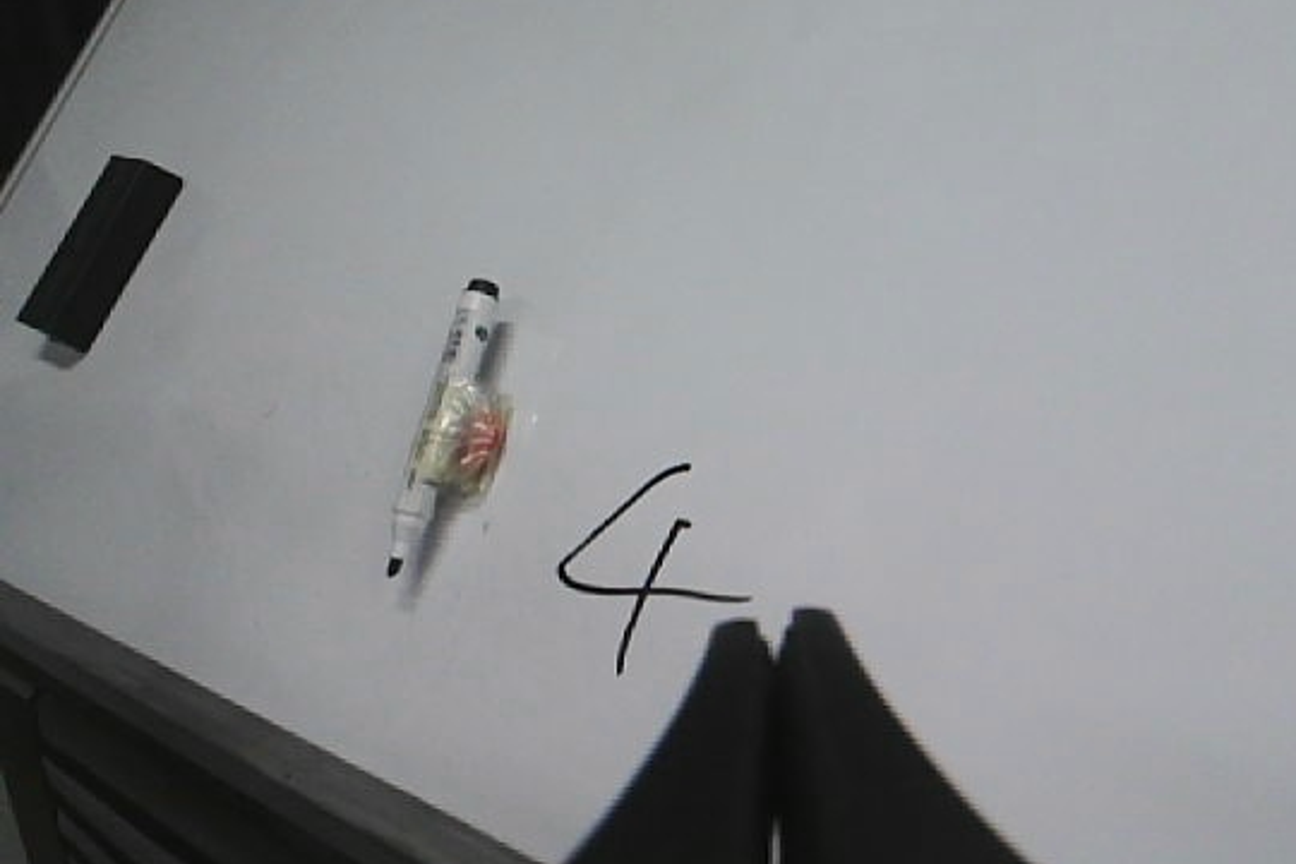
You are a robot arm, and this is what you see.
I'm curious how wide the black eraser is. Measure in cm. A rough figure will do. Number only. 5
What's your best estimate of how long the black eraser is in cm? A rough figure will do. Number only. 14
